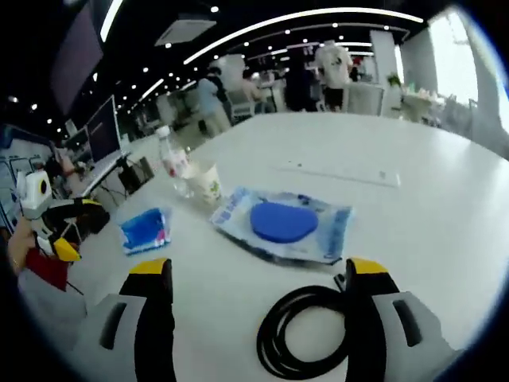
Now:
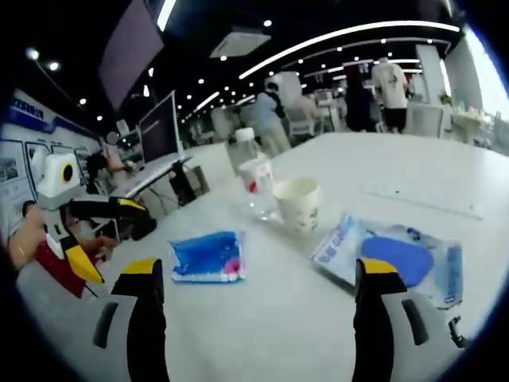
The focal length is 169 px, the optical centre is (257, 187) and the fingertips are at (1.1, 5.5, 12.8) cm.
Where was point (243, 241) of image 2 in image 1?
[169, 215]
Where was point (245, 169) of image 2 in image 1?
[166, 159]
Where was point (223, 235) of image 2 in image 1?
[152, 211]
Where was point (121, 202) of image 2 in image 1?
[83, 201]
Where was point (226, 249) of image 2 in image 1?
[157, 223]
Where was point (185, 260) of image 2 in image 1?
[131, 237]
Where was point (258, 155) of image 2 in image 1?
[174, 147]
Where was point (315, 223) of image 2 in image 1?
[218, 195]
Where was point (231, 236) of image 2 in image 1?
[157, 211]
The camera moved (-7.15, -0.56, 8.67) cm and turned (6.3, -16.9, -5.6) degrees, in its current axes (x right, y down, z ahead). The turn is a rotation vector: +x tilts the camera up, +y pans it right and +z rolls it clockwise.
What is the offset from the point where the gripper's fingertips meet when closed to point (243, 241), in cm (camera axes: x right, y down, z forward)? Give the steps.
Match in image 1: (169, 215)
Lens distortion: too large to triangulate
Depth by eye ~ 28.9 cm
Right of the camera ~ -2.6 cm
Down from the camera ~ 9.6 cm
Offset = (right, down, depth) - fingertips = (-2.6, 9.6, 28.9) - (1.1, 5.5, 12.8) = (-3.7, 4.1, 16.1) cm
Is that point where the fingertips would close? no
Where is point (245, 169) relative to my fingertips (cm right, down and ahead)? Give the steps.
Match in image 1: (166, 159)
Lens distortion: too large to triangulate
Depth by eye ~ 29.2 cm
Right of the camera = (x - centre x) * depth / focal length = (245 - 257) * 29.2 / 169 = -2.1 cm
Down from the camera = (y - centre y) * depth / focal length = (169 - 187) * 29.2 / 169 = -3.1 cm
Offset = (right, down, depth) - fingertips = (-2.1, -3.1, 29.2) - (1.1, 5.5, 12.8) = (-3.2, -8.6, 16.4) cm
Is that point where the fingertips would close? no
